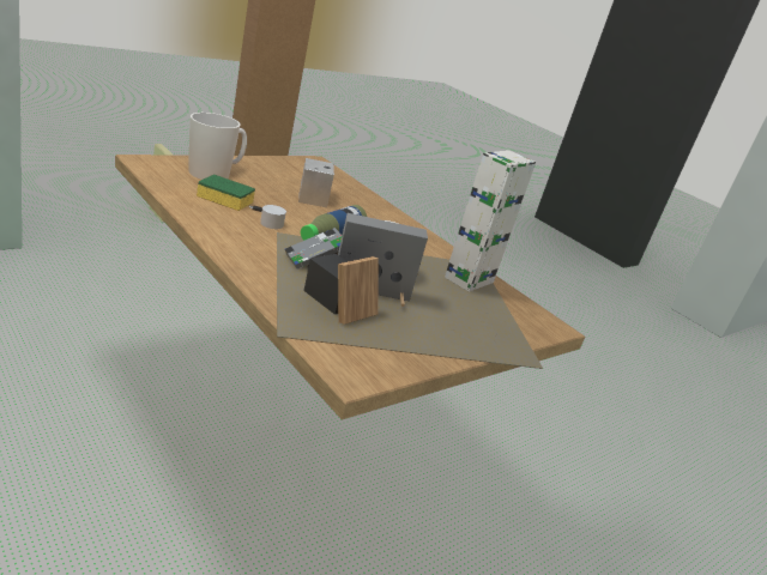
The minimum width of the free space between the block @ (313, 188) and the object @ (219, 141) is 12.7 centimetres.
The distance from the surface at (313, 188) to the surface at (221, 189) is 19.2 centimetres.
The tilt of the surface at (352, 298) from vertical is 18°.
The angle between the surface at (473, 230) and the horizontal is 90°.
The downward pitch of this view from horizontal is 27°.
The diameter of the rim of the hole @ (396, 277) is 1.9 centimetres.
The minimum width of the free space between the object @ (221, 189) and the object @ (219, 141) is 3.8 centimetres.
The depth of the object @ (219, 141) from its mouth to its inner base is 10.6 centimetres.
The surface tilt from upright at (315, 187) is 0°.
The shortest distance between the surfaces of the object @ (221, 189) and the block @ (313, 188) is 10.0 centimetres.
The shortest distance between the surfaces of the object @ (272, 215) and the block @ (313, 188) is 11.9 centimetres.
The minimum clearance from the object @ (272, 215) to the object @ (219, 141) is 17.7 centimetres.
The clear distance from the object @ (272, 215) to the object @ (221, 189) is 4.8 centimetres.
